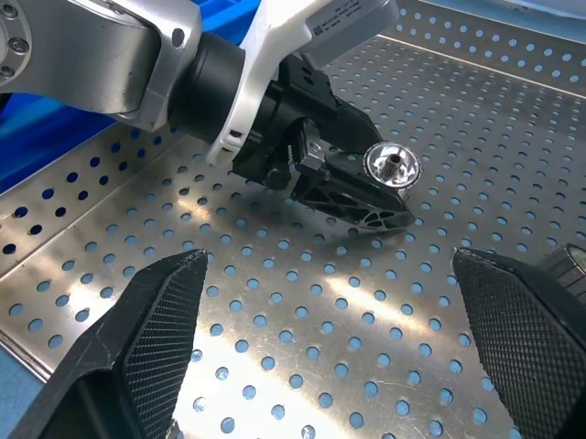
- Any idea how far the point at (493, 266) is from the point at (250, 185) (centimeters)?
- roughly 19.2 cm
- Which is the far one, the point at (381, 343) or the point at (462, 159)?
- the point at (462, 159)
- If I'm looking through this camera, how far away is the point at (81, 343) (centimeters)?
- roughly 6.3 cm
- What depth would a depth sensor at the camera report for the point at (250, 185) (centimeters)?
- roughly 25.7 cm
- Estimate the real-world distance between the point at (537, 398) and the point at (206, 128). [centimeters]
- roughly 15.7 cm
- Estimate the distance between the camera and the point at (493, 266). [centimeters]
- roughly 8.4 cm
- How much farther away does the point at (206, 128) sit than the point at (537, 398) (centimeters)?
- roughly 10.6 cm
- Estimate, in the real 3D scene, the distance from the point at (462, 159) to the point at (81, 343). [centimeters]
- roughly 29.4 cm
